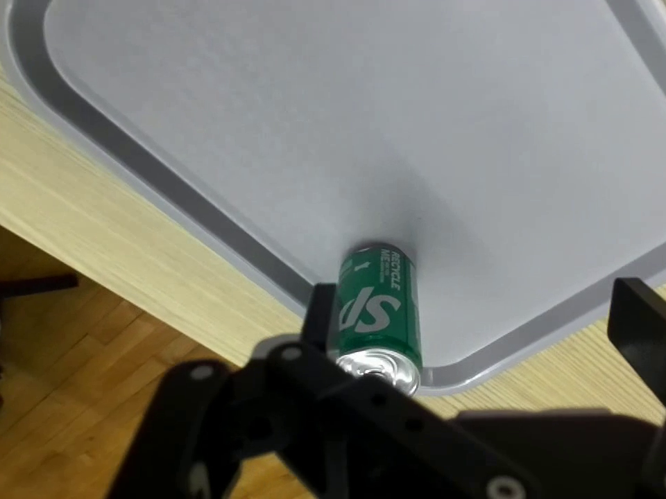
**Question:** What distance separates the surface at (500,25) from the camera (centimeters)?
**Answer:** Somewhere near 27.6cm.

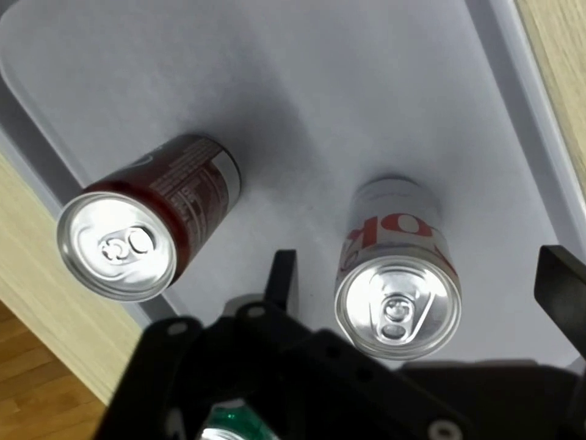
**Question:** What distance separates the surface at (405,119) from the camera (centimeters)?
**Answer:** Somewhere near 25.9cm.

